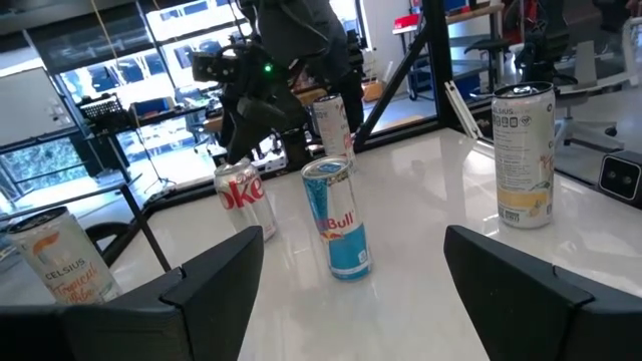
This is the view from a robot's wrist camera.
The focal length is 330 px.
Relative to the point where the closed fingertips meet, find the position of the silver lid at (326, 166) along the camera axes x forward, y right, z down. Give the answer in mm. [232, -8, -37]
